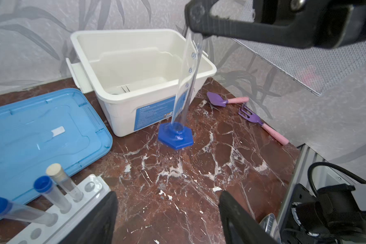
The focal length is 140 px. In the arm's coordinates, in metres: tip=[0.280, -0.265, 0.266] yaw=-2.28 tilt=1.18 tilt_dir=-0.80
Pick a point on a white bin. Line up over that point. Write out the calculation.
White bin: pixel (119, 113)
Spot straight below the gripper: (139, 231)
Error right in the picture ≈ -0.075 m
Error up in the picture ≈ 0.181 m
Picture right, in the arm's axes = (cos(yaw), sin(yaw)) = (cos(-2.28), sin(-2.28)) = (-0.651, -0.759)
Picture up, in the arm's axes = (-sin(yaw), cos(yaw)) = (0.759, -0.651)
Move = error right · picture right + error up · picture up = -0.075 · (-0.651, -0.759) + 0.181 · (0.759, -0.651) = (0.186, -0.061) m
Target = tip + move = (0.280, -0.265) + (0.186, -0.061) = (0.466, -0.326) m
Length of the move = √(0.186² + (-0.061)²) = 0.196 m
Lined up to begin with (within 0.02 m)? 0.196 ≥ 0.02, so no
